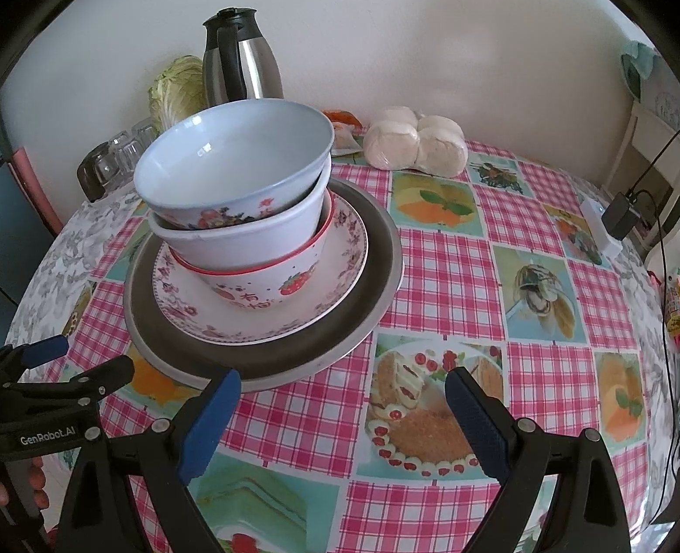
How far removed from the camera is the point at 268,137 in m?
0.159

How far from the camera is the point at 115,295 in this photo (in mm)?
250

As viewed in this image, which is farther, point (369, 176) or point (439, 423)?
point (369, 176)

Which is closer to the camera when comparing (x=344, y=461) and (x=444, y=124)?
(x=344, y=461)

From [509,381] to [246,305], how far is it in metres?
0.219

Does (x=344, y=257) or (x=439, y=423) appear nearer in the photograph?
(x=439, y=423)

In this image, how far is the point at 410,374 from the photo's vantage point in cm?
19.2

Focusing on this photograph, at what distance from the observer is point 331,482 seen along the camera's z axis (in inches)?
5.70

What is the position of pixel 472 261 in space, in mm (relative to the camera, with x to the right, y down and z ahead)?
(139, -18, 257)

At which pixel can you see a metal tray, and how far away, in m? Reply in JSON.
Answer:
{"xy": [377, 239], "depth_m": 0.207}

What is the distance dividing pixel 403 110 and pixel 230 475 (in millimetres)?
486

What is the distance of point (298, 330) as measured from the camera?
157mm

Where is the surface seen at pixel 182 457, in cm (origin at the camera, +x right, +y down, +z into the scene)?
(-4.5, 5.0, 5.3)

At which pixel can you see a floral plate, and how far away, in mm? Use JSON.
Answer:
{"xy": [342, 257], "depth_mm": 219}

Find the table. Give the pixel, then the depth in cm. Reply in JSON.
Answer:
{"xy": [451, 266], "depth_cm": 25.4}

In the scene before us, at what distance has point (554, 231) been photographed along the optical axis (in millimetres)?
282

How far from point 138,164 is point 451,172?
362mm

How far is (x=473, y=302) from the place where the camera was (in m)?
0.228

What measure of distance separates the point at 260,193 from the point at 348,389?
152mm

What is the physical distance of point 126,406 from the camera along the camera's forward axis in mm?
170
